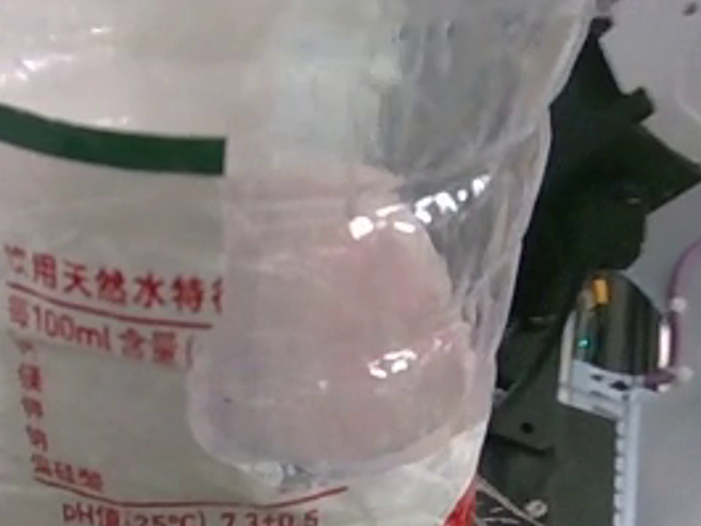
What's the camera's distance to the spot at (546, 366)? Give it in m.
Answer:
0.541 meters
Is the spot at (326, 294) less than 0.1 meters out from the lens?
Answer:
yes
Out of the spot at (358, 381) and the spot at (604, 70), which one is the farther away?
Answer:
the spot at (604, 70)
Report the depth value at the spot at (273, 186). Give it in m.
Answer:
0.068 meters
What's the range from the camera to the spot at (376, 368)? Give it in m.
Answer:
0.078 meters
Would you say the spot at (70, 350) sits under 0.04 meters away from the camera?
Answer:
no
